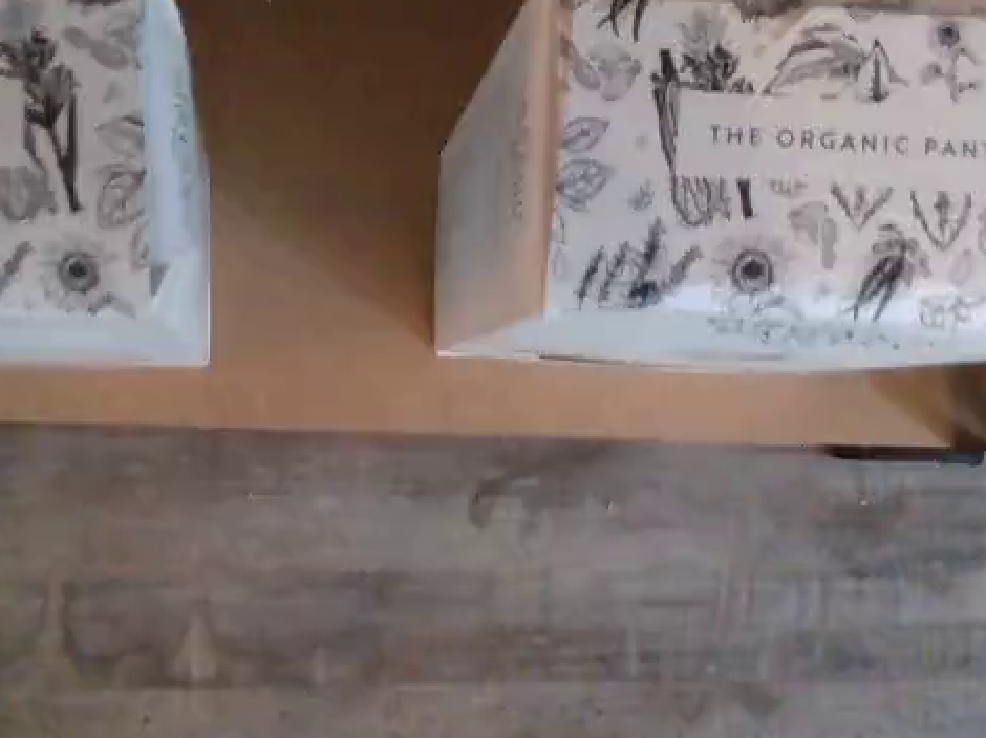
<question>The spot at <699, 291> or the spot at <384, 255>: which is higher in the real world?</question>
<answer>It's the spot at <699, 291>.</answer>
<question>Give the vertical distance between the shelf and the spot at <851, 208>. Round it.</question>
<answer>Its height is 19 centimeters.</answer>
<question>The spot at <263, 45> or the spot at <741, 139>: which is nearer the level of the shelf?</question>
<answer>It's the spot at <263, 45>.</answer>
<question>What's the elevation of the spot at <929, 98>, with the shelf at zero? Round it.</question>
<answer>It's 19 centimeters up.</answer>
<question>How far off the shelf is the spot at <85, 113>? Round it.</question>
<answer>Its height is 19 centimeters.</answer>
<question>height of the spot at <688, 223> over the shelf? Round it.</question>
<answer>Its height is 19 centimeters.</answer>
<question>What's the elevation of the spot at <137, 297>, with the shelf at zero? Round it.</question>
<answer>It's 18 centimeters up.</answer>
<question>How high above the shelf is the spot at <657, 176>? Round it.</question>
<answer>It's 19 centimeters up.</answer>
